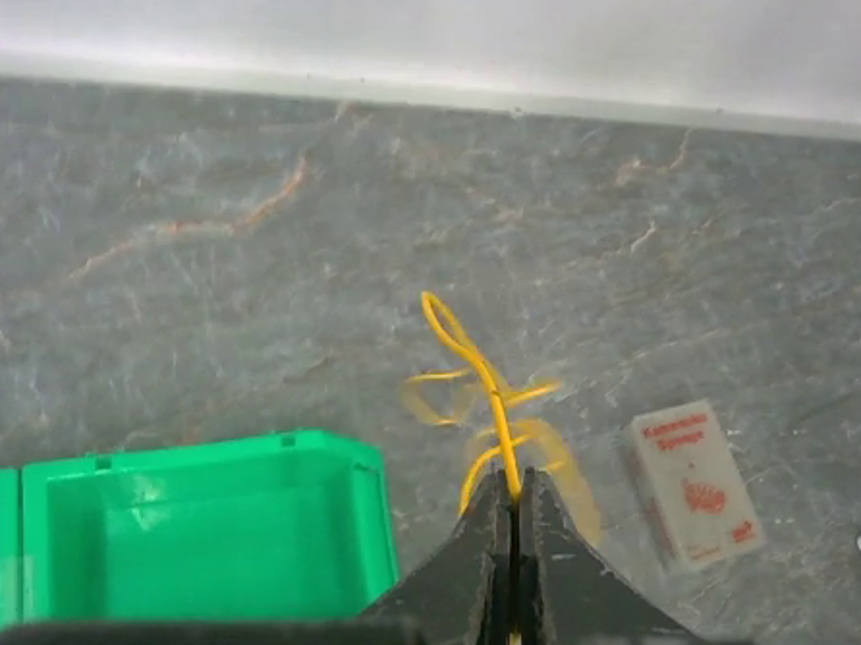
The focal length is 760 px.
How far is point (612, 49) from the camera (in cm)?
61.8
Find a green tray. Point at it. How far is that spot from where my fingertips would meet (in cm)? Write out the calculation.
Where the fingertips would meet: at (515, 493), depth ≈ 14.9 cm
Green tray: at (251, 528), depth ≈ 45.1 cm
Forward = object depth − fingertip depth = 45.1 − 14.9 = 30.2 cm
Right of the fingertips ≈ -16.2 cm
Down from the fingertips ≈ 6.1 cm
Total distance = √(forward² + right² + down²) = √(30.2² + (-16.2)² + 6.1²) = 34.8 cm
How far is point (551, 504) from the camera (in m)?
0.13
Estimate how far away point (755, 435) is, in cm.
58.5
